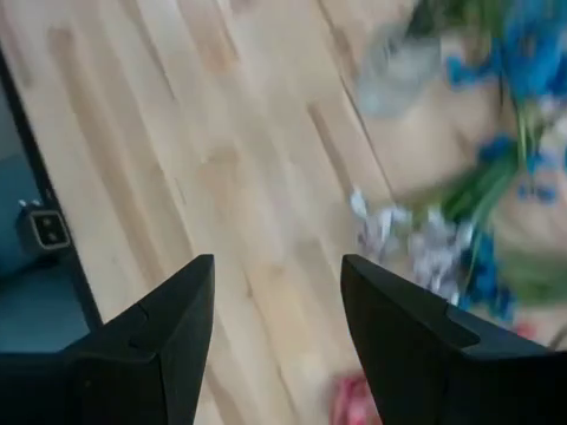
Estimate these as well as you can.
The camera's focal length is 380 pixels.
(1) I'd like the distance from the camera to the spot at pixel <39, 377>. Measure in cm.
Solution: 3.1
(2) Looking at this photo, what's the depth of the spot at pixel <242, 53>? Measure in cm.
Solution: 42.5
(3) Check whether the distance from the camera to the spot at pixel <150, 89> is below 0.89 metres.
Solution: yes
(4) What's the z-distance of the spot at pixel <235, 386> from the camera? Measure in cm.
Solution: 42.7
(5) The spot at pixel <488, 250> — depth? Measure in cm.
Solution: 37.4
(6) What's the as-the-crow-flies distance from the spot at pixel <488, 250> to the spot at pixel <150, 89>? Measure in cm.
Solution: 39.9
